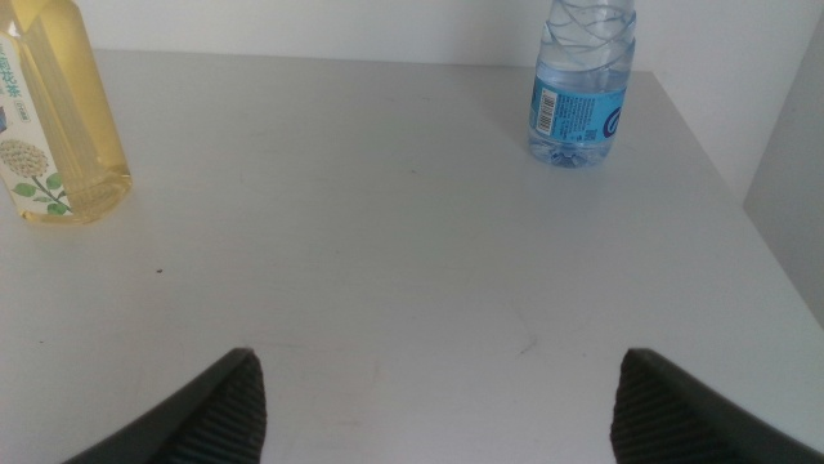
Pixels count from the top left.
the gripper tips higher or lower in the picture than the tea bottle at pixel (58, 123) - Lower
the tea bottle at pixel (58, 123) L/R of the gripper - Left
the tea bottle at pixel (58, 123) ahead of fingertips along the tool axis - 9.6 in
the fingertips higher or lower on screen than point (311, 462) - Higher
